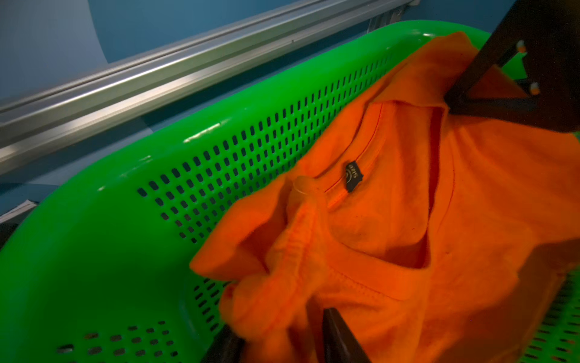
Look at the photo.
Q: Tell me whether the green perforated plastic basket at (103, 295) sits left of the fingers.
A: Yes.
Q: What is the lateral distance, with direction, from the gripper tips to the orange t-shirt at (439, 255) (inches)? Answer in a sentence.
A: My estimate is 4.5 inches to the right.
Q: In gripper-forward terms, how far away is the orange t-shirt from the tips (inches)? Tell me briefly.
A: Approximately 2.1 inches.
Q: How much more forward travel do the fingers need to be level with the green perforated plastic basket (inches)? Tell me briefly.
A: 0.5 inches in the pointing direction.
